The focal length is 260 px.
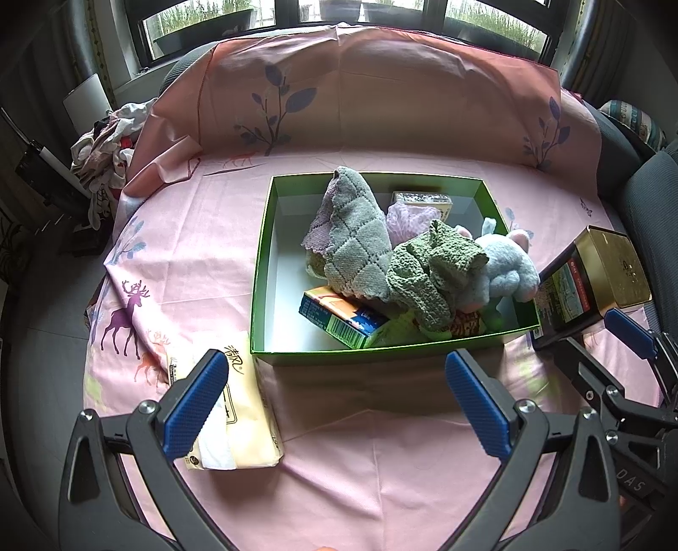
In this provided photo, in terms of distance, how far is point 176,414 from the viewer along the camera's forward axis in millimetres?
64

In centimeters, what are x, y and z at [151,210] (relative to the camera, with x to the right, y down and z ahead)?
(-32.2, -11.4, 34.8)

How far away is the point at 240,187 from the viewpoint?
372 millimetres

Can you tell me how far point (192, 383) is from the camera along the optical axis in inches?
3.17

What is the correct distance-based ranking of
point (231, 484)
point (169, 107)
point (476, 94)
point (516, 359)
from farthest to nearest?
point (476, 94)
point (169, 107)
point (516, 359)
point (231, 484)

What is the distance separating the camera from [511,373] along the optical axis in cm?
24.4

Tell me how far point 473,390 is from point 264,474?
0.228 meters

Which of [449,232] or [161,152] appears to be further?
[161,152]

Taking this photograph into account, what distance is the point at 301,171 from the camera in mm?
389

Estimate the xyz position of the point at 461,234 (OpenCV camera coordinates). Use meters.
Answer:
(0.118, -0.042, 0.231)

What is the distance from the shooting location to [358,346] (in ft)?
0.696

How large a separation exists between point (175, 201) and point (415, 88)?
18.50 inches

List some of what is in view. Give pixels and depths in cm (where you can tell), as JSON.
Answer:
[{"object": "pale tissue pack", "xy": [241, 419], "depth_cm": 18.1}, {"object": "gold-lidded tin", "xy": [601, 279]}, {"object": "grey quilted cloth", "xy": [356, 237], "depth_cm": 23.9}, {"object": "green knitted cloth", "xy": [428, 275], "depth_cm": 21.6}, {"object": "green box", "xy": [262, 262], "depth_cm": 24.6}, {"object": "lilac cloth", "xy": [407, 220], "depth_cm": 25.2}]

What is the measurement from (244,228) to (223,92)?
294 mm

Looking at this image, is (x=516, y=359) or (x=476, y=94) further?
(x=476, y=94)

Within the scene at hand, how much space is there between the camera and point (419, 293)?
0.200 meters

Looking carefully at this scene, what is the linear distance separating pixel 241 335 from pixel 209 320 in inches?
3.10

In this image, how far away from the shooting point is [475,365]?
0.295 ft
